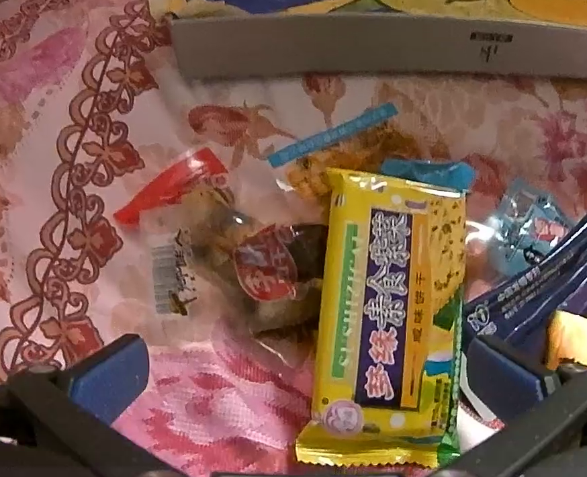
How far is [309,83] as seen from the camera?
0.258 meters

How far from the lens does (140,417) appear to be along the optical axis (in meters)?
0.166

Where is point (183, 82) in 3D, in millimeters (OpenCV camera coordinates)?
(-61, -85, 261)

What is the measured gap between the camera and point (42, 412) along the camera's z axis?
7.8 centimetres

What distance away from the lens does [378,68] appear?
251 millimetres

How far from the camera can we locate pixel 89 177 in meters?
0.234

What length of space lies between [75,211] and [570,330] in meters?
0.228

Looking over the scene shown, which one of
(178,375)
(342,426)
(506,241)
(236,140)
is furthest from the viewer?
(236,140)

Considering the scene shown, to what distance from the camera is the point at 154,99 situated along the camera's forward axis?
0.838 feet

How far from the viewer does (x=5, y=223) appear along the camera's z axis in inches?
8.81

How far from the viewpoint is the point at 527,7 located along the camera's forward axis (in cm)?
32.0

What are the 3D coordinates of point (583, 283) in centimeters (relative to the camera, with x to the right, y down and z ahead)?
(12.5, 2.1, 19.0)

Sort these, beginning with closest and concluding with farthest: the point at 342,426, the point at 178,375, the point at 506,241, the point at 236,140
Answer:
the point at 342,426, the point at 178,375, the point at 506,241, the point at 236,140

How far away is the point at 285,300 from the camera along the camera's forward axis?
0.624 ft

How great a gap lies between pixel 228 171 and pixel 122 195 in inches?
2.10

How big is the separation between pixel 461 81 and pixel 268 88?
4.17 inches

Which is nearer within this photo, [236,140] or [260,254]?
[260,254]

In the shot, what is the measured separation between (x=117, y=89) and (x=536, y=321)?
0.240 m

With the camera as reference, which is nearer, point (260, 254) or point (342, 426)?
point (342, 426)

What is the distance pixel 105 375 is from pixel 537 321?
6.38 inches

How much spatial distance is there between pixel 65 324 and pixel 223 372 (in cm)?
7.3

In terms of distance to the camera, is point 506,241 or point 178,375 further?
point 506,241

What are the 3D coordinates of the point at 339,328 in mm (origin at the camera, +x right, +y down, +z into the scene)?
(15, 30, 165)
